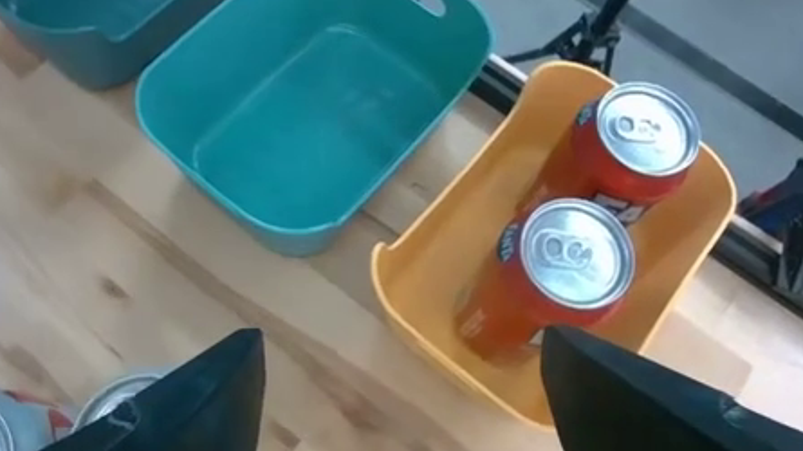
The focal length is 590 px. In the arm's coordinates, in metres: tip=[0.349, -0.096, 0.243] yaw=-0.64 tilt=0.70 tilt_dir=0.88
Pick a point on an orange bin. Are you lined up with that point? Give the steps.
Orange bin: at (419, 305)
Spot straight below the gripper: (363, 435)
Offset right in the image ~ 0.037 m
Offset up in the image ~ 0.081 m
Image right, in the arm's axes = (cos(yaw), sin(yaw)) = (cos(-0.64), sin(-0.64)) = (0.802, -0.597)
Image up, in the arm's axes = (-sin(yaw), cos(yaw)) = (0.597, 0.802)
Move = offset right * image right + offset up * image up = 0.037 * (0.802, -0.597) + 0.081 * (0.597, 0.802) = (0.078, 0.043) m
Goal = tip + move = (0.349, -0.096) + (0.078, 0.043) = (0.427, -0.053) m
Distance to move = sqrt(0.078**2 + 0.043**2) = 0.089 m
Lined up (within 0.02 m)? 0.089 >= 0.02, so no
